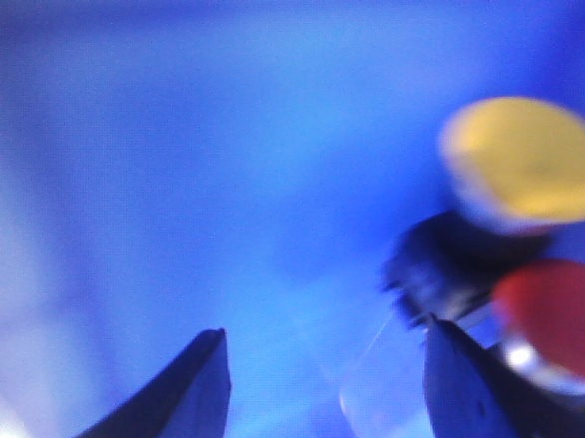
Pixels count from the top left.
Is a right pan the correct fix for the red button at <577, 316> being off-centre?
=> Yes
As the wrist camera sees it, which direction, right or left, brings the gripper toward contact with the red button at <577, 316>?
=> Right
